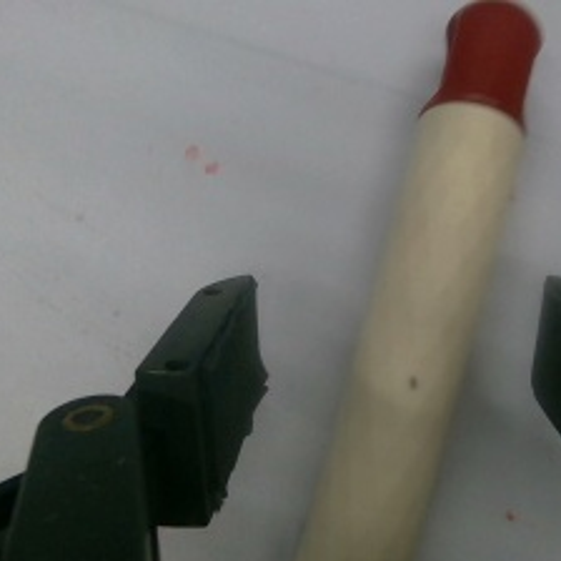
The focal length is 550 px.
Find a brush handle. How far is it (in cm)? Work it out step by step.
Pixel: (427, 311)
Endpoints: (375, 293), (476, 322)
Apparent size = √((476 − 375)² + (322 − 293)²) = 105 px
True size ≈ 2.2 cm
Distance = focal length × true size ÷ apparent size = 550 × 2.2 ÷ 105 = 11.5 cm
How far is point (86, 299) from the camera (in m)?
0.126
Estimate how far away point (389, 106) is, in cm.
14.2
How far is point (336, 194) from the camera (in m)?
0.135
